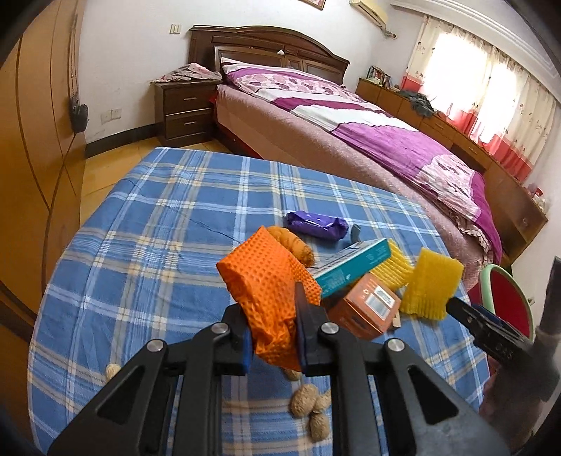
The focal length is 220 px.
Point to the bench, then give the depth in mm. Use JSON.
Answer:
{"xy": [147, 224], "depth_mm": 215}

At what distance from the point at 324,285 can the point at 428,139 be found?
2.02 meters

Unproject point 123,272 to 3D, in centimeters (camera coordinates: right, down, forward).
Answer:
(-15.1, 3.9, 17.0)

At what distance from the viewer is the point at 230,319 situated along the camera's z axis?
8.2 centimetres

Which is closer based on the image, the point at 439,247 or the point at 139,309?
the point at 139,309

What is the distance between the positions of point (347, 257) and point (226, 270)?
0.367 ft

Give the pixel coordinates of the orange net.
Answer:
[266,280]

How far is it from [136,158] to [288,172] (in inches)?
57.08

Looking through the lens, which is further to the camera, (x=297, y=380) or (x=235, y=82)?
(x=235, y=82)

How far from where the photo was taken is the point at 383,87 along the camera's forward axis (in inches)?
93.59

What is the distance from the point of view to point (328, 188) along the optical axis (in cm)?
35.0

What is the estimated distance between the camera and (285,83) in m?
1.42

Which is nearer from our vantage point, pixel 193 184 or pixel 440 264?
pixel 440 264

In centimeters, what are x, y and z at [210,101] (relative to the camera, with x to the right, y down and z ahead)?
(-49.1, -95.8, 131.4)

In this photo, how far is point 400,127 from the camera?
4.683ft

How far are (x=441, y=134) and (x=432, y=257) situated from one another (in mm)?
3014

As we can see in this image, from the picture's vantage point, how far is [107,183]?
1.03 metres

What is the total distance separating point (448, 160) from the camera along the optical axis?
111.7 centimetres

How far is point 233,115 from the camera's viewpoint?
123.5 cm
